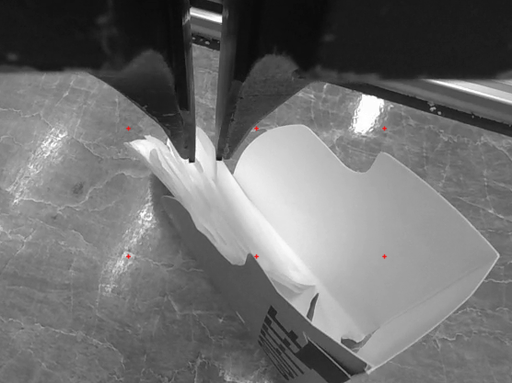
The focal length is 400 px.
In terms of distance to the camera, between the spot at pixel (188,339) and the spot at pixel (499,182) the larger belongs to the spot at pixel (499,182).
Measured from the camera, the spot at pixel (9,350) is 21cm away.
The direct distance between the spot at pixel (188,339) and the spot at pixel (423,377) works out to 13cm.
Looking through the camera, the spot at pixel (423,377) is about 23cm away.
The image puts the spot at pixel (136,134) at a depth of 29cm.
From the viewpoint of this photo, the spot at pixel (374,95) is 32cm away.
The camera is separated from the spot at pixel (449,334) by 24cm.
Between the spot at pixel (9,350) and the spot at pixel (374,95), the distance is 31cm.
